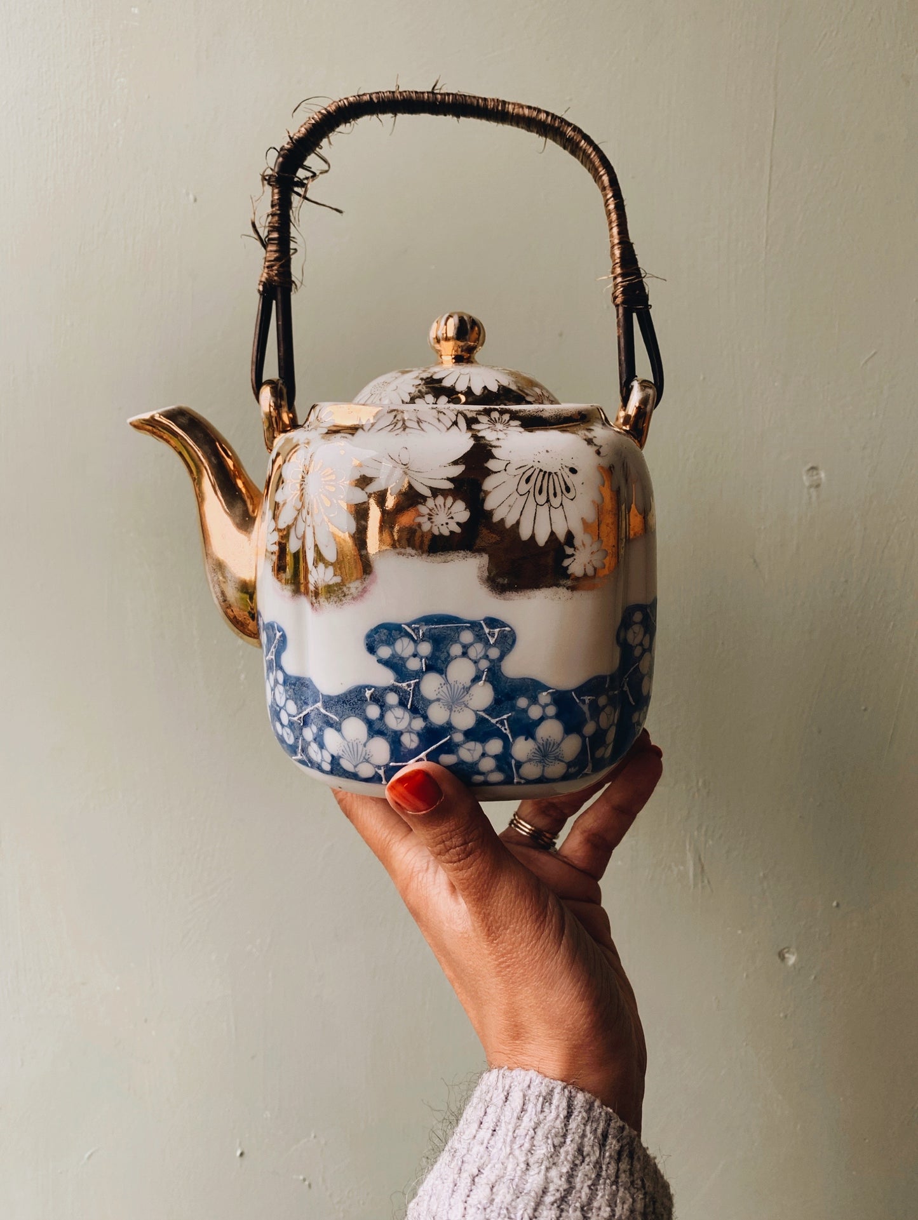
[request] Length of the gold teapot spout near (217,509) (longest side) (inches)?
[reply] 3.2 inches
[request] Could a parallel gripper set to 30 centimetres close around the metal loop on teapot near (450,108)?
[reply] Yes
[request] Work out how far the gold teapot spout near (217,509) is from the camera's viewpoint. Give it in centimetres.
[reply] 40.8 centimetres
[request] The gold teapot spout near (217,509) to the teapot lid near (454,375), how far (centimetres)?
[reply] 9.1 centimetres
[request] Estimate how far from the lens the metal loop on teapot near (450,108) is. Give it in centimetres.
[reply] 39.4 centimetres
